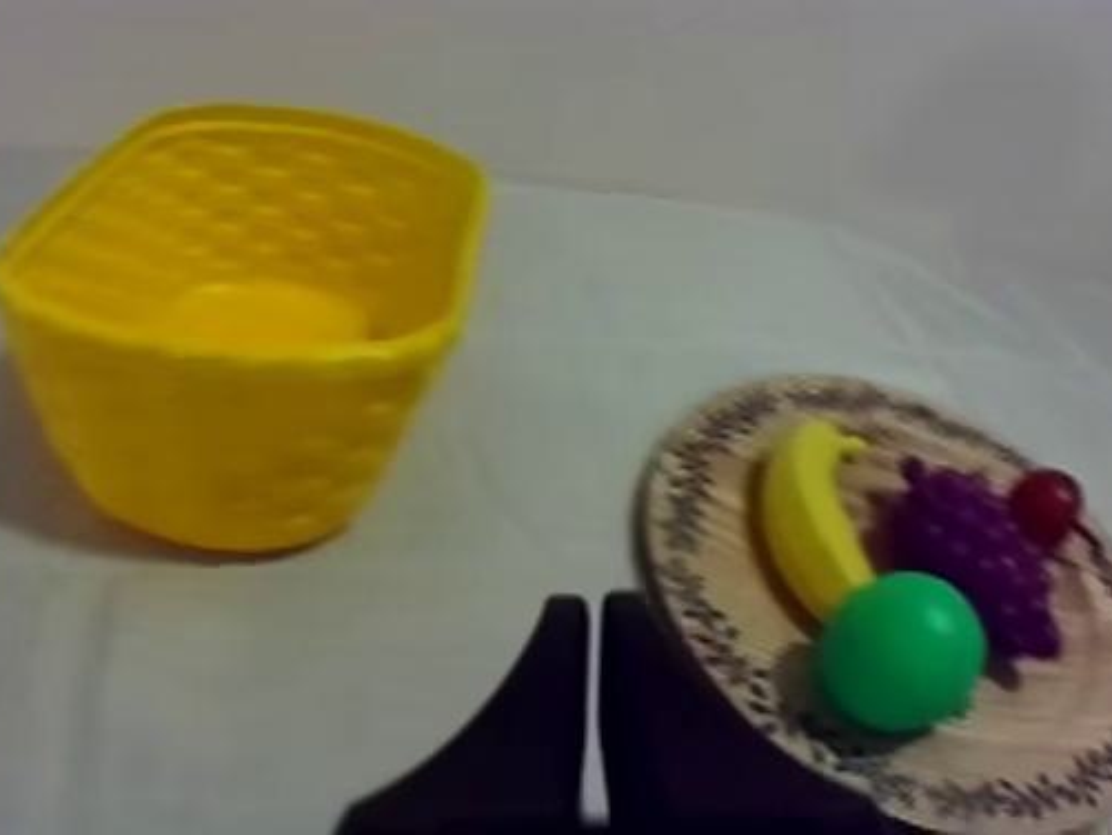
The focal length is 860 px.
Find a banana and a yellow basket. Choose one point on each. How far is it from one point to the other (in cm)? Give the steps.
Banana: pixel (809, 516), depth ≈ 38.8 cm
Yellow basket: pixel (234, 312), depth ≈ 46.0 cm
Gap in the image plane ≈ 32.0 cm
Depth gap = 46.0 - 38.8 = 7.2 cm
Straight-line distance = √(gap in the image plane² + depth gap²) = √(32.0² + 7.2²) = 32.8 cm
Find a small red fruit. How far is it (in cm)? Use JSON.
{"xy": [1042, 500], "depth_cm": 44.2}
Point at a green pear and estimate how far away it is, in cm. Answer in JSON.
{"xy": [902, 649], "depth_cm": 30.4}
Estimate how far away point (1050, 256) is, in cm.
88.3
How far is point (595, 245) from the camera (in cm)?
63.2
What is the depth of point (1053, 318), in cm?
77.3
